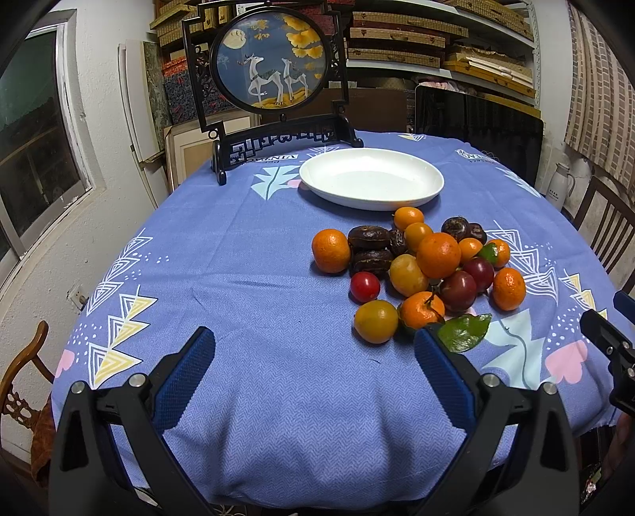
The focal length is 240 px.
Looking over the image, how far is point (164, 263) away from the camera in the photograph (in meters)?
0.295

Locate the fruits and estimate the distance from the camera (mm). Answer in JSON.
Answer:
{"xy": [421, 270], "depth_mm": 213}

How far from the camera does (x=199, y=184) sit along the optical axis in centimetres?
50.5

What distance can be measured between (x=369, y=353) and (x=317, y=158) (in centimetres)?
39.6

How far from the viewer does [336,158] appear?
480mm

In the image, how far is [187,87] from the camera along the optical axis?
3.667ft

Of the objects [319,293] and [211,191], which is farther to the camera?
[211,191]

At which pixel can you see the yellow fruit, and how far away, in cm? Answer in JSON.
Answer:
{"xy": [375, 320], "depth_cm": 18.6}

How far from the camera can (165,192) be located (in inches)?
54.77

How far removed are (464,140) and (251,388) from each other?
152.1cm

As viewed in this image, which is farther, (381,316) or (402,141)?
(402,141)

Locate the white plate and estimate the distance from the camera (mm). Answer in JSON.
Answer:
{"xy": [371, 179], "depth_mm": 438}

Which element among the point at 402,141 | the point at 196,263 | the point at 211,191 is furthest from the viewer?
the point at 402,141

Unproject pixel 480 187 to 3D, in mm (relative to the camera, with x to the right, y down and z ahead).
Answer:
(353, -158, 415)

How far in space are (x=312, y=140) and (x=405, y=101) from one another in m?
0.881

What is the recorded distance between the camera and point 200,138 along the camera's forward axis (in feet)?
3.973

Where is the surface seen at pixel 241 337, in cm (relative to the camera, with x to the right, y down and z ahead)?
(-6.7, 7.0, 20.9)

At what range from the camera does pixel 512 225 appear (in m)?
0.316

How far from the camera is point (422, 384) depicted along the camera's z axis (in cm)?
16.3

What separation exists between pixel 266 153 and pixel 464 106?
1.184 metres
